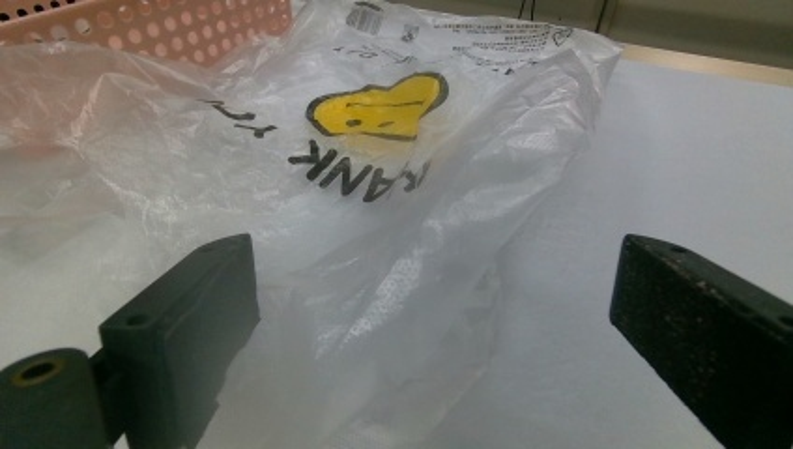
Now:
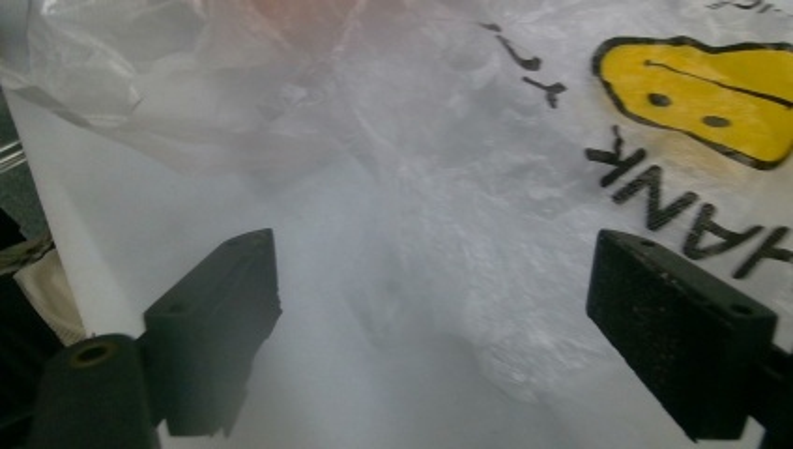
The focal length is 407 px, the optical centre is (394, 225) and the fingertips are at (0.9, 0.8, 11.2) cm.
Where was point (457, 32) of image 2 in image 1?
[175, 106]
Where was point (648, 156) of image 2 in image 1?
[339, 153]
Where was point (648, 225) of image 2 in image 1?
[342, 193]
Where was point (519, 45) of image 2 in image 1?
[237, 109]
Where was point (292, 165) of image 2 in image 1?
[55, 234]
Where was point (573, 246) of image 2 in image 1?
[291, 222]
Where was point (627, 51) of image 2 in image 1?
[331, 101]
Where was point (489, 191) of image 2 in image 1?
[225, 206]
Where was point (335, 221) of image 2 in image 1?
[93, 261]
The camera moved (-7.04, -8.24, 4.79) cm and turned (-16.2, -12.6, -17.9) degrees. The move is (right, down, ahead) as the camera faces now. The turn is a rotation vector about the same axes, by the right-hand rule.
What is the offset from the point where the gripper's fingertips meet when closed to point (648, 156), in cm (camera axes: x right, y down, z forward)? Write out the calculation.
Same point in image 1: (339, 153)
Lens distortion: small
Without the rotation = (339, 153) rotated by (16.2, 12.6, 17.9) degrees = (474, 25)
Shift in x = 474 - 648 = -174 px
Pixels from centre = 474 - 394 = 80 px
Depth = (focal length * move right - pixels from centre * move ahead) / shift = (407 * (-7.04) - 80 * 4.79) / (-174) = (-2865.28 - 383.2) / (-174) = -3248.48 / (-174) = 18.7 cm
Right of the camera = (x - centre x) * depth / focal length = (648 - 394) * 18.7 / 407 = 11.7 cm
Down from the camera = (y - centre y) * depth / focal length = (156 - 225) * 18.7 / 407 = -3.2 cm
Offset = (right, down, depth) - fingertips = (11.7, -3.2, 18.7) - (0.9, 0.8, 11.2) = (10.8, -4.0, 7.5) cm
Between the fingers? no
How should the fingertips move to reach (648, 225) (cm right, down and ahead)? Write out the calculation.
Same point in image 1: (342, 193)
Lens distortion: small
Without the rotation = (342, 193) rotated by (16.2, 12.6, 17.9) degrees = (463, 71)
Shift in x = 463 - 648 = -185 px
Pixels from centre = 463 - 394 = 69 px
Depth = (focal length * move right - pixels from centre * move ahead) / shift = (407 * (-7.04) - 69 * 4.79) / (-185) = (-2865.28 - 330.51) / (-185) = -3195.79 / (-185) = 17.3 cm
Right of the camera = (x - centre x) * depth / focal length = (648 - 394) * 17.3 / 407 = 10.8 cm
Down from the camera = (y - centre y) * depth / focal length = (225 - 225) * 17.3 / 407 = 0.0 cm
Offset = (right, down, depth) - fingertips = (10.8, 0.0, 17.3) - (0.9, 0.8, 11.2) = (9.9, -0.8, 6.1) cm
Between the fingers? no
